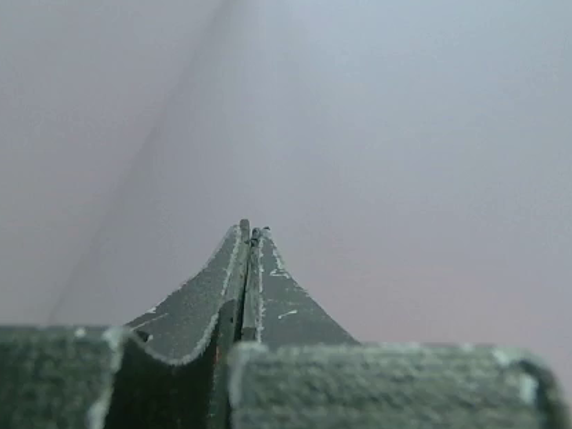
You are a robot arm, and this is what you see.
Operator: In this picture, how far from the camera is the spot at pixel 228,6? Round it.
Robot: 80 centimeters
Operator: is the spot at pixel 235,8 closer than 32 centimeters to the camera
Yes or no?
Robot: no
Operator: What is the distance between the camera and the spot at pixel 287,82? Round it.
Robot: 76 centimeters
Operator: Guess how far the spot at pixel 261,8 is from the lens. Round it.
Robot: 77 centimeters
Operator: What's the depth to the spot at pixel 385,22? Round it.
Robot: 71 centimeters
Operator: Can you tell how far the spot at pixel 113,90 is from the camera? Round it.
Robot: 76 centimeters
Operator: If you measured straight from the spot at pixel 44,260 to the spot at pixel 261,8 with a ruler, what would you get? Round it.
Robot: 50 centimeters
